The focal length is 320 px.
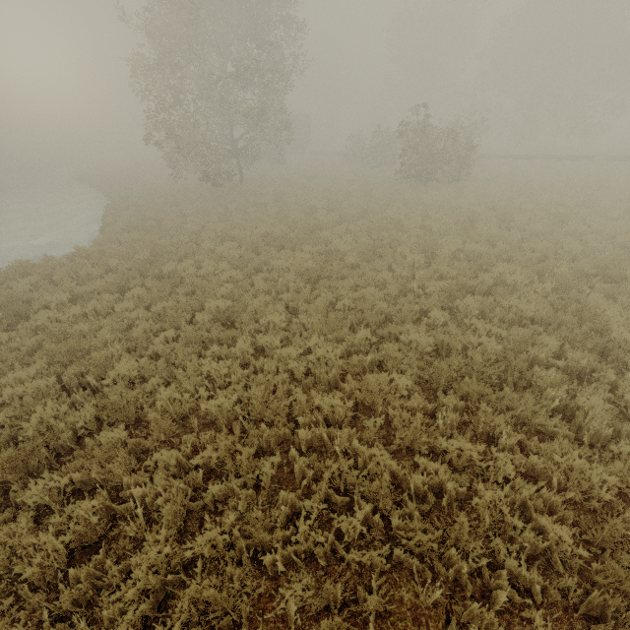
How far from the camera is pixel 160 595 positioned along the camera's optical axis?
347cm

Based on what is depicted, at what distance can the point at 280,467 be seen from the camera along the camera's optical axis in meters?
4.76

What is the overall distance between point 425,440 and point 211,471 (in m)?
3.25

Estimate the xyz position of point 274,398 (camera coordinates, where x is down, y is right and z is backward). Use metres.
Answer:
(1.52, -0.75, -5.75)

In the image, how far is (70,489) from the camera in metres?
4.45

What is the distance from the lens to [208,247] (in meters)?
12.4

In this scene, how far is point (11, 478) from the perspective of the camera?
4516mm

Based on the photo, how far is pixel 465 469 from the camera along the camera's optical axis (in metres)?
4.55

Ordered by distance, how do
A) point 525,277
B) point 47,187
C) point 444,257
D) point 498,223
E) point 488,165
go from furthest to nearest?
1. point 47,187
2. point 488,165
3. point 498,223
4. point 444,257
5. point 525,277

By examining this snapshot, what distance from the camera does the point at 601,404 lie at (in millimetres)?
4914

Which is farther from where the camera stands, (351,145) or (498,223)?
(351,145)

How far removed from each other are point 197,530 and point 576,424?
224 inches

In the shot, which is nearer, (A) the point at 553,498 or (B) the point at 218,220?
(A) the point at 553,498

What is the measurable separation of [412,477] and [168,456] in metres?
3.48

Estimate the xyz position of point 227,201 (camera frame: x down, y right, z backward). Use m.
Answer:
(-7.44, -5.70, -20.61)

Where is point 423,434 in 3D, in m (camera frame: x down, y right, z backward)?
(1.75, 1.60, -4.62)

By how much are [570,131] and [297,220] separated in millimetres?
30302

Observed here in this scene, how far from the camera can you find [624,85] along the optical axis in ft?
87.0

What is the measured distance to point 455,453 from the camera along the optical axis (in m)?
4.23

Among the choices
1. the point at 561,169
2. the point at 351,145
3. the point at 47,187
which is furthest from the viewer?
the point at 47,187

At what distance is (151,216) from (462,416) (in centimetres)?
1964

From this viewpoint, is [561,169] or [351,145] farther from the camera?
[351,145]
